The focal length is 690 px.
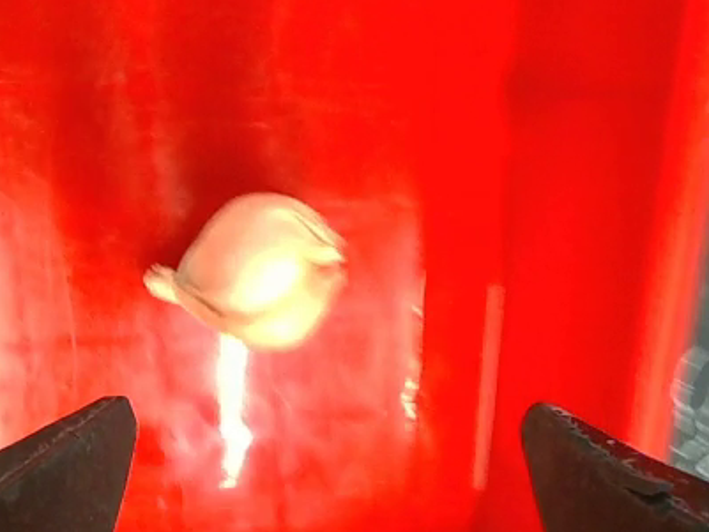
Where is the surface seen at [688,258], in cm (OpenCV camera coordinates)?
(9.3, -0.2, 19.4)

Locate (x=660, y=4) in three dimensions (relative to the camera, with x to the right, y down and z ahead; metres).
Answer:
(0.080, -0.068, 0.188)

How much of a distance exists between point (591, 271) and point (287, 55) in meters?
0.115

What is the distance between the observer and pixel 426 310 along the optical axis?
254mm

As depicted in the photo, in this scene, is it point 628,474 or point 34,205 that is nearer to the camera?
point 628,474

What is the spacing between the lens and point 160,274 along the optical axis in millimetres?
214

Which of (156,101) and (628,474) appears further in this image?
(156,101)

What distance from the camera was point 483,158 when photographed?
0.248 metres

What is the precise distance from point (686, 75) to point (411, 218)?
95mm

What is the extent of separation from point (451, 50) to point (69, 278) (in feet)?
0.471

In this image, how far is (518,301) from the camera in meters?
0.251

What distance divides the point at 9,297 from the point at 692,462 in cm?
30.5

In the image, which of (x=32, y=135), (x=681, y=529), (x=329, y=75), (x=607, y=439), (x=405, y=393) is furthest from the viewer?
(x=405, y=393)

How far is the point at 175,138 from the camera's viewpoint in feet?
0.698

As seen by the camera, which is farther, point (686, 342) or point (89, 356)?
point (686, 342)

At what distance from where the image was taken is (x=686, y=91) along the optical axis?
0.603 ft

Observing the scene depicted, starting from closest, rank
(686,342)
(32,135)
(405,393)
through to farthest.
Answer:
(32,135)
(405,393)
(686,342)

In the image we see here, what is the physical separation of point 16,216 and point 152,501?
10.7 cm

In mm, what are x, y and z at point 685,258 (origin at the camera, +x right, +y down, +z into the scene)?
(92, -2, 194)

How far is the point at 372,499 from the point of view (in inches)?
10.46

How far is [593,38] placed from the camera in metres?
0.211

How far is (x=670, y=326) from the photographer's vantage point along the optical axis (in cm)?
19.9
